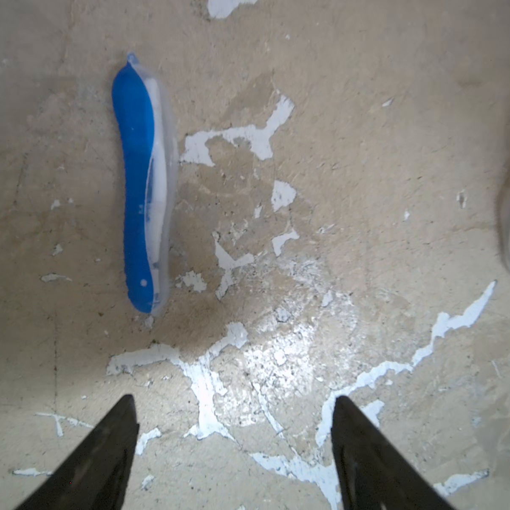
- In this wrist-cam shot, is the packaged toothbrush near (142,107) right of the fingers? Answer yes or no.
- no
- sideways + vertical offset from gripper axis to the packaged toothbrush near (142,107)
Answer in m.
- 0.040 m left; 0.084 m up
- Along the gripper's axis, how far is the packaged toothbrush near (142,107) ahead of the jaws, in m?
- 0.076 m
